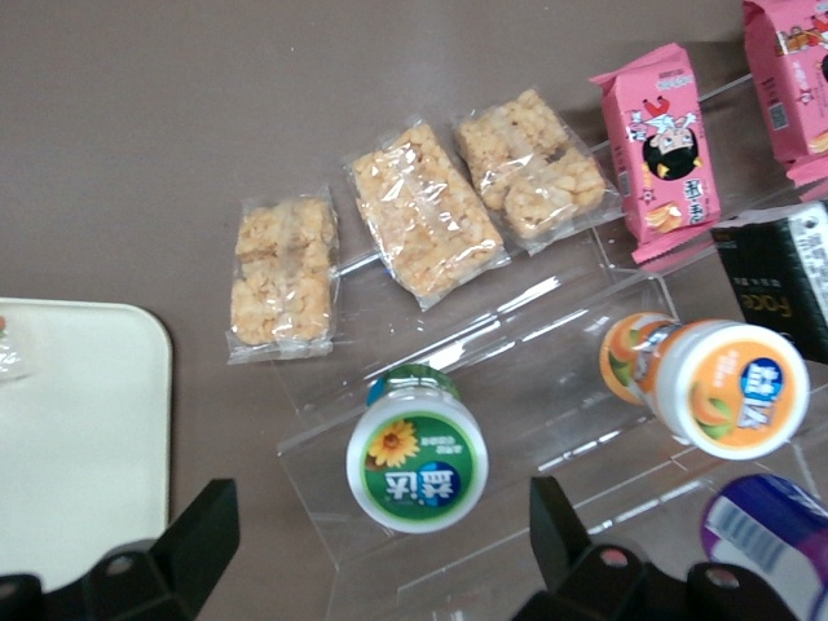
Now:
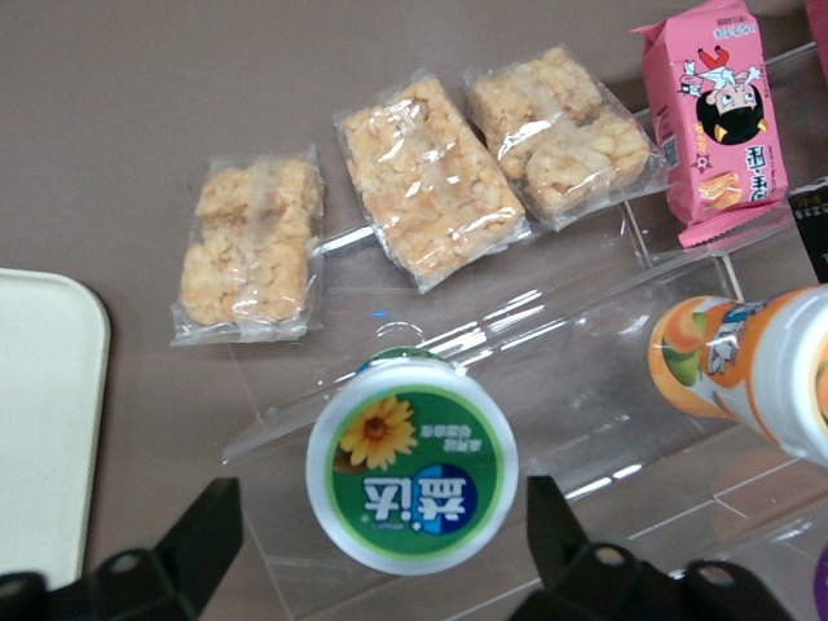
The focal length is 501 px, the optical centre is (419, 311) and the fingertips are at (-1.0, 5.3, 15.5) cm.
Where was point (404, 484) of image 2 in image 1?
[412, 476]
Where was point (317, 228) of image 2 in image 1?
[335, 259]
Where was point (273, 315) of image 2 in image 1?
[305, 336]
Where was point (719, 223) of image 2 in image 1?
[666, 241]
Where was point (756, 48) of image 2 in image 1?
[692, 96]
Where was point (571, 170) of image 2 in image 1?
[540, 206]
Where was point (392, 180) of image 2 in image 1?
[394, 215]
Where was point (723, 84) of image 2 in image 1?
[665, 129]
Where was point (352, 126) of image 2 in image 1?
[358, 169]
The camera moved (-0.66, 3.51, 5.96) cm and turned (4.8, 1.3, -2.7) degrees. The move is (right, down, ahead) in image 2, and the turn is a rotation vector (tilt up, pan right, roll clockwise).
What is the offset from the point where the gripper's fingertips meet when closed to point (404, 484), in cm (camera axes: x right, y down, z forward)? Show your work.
Same point in image 1: (412, 476)
Lens distortion: small
Corrected for the turn = (412, 476) rotated by (-4.8, -1.3, 2.7) degrees = (391, 523)
Disparity in y = 523 - 484 = 39 px
Pixels from centre = 523 - 311 = 212 px
Depth = (focal length * move down - pixels from centre * move ahead) / disparity = (501 * 3.51 - 212 * 5.96) / 39 = (1758.51 - 1263.52) / 39 = 494.99 / 39 = 12.7 cm
Right of the camera = (x - centre x) * depth / focal length = (404 - 419) * 12.7 / 501 = -0.4 cm
Down from the camera = (y - centre y) * depth / focal length = (484 - 311) * 12.7 / 501 = 4.4 cm
Offset = (right, down, depth) - fingertips = (-0.4, 4.4, 12.7) - (-1.0, 5.3, 15.5) = (0.6, -0.9, -2.8) cm
Between the fingers? maybe
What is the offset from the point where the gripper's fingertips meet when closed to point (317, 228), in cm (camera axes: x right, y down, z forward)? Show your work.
Same point in image 1: (335, 259)
Lens distortion: small
Corrected for the turn = (335, 259) rotated by (-4.8, -1.3, 2.7) degrees = (325, 297)
Disparity in y = 297 - 228 = 69 px
Pixels from centre = 297 - 311 = -14 px
Depth = (focal length * move down - pixels from centre * move ahead) / disparity = (501 * 3.51 - (-14) * 5.96) / 69 = (1758.51 - (-83.44)) / 69 = 1841.95 / 69 = 26.7 cm
Right of the camera = (x - centre x) * depth / focal length = (317 - 419) * 26.7 / 501 = -5.4 cm
Down from the camera = (y - centre y) * depth / focal length = (228 - 311) * 26.7 / 501 = -4.4 cm
Offset = (right, down, depth) - fingertips = (-5.4, -4.4, 26.7) - (-1.0, 5.3, 15.5) = (-4.4, -9.7, 11.2) cm
Between the fingers? no
